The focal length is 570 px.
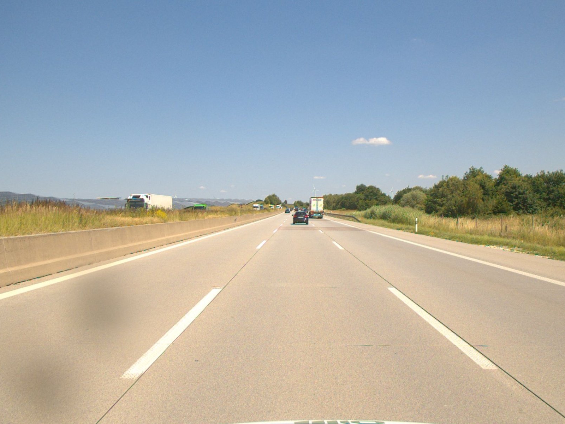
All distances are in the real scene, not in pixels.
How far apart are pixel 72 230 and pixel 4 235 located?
143 inches

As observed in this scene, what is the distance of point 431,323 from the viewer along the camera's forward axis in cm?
774

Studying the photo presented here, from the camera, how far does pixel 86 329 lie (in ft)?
24.4

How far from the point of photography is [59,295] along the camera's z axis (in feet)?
33.9

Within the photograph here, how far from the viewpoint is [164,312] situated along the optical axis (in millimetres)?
8653

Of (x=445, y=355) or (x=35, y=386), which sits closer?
(x=35, y=386)

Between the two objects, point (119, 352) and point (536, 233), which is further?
point (536, 233)

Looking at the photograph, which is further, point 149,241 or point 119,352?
point 149,241

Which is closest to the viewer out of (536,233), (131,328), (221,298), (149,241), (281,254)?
(131,328)

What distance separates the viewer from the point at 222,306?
922 cm

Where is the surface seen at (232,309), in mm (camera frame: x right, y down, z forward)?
(-781, 1449, 8964)

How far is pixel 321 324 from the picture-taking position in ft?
25.3

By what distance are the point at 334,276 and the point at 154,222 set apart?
42.7 feet

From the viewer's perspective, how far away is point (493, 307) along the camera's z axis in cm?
921

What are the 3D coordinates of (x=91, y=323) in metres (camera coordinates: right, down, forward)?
(-2.56, 1.43, 7.81)

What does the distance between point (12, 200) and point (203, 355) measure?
8831 millimetres

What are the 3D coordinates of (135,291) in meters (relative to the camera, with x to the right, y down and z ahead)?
(-2.76, 1.42, 10.89)

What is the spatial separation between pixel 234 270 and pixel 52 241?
4.42 metres

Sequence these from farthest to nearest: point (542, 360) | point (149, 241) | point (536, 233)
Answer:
point (536, 233), point (149, 241), point (542, 360)

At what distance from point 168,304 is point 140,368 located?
3803 mm

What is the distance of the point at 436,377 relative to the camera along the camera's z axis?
5268 millimetres

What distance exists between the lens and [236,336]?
697cm

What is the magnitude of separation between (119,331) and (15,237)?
619 cm
